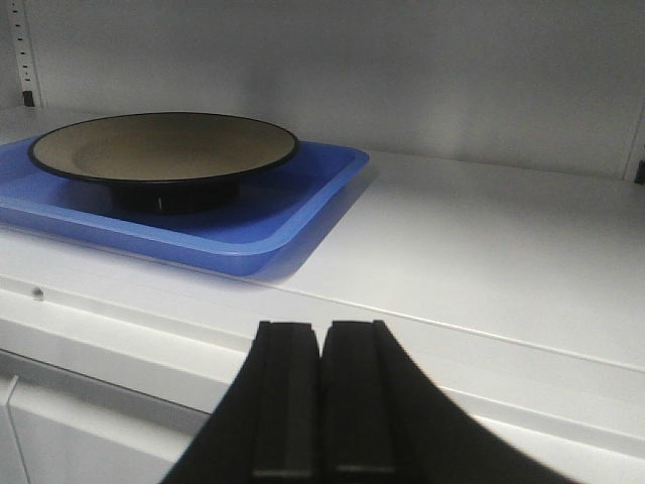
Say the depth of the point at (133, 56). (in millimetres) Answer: 702 millimetres
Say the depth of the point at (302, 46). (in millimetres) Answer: 619 millimetres
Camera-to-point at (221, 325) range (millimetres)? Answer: 275 millimetres
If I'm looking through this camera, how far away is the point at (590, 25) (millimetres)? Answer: 514 millimetres
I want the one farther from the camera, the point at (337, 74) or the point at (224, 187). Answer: the point at (337, 74)
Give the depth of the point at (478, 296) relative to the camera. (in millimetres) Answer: 319 millimetres
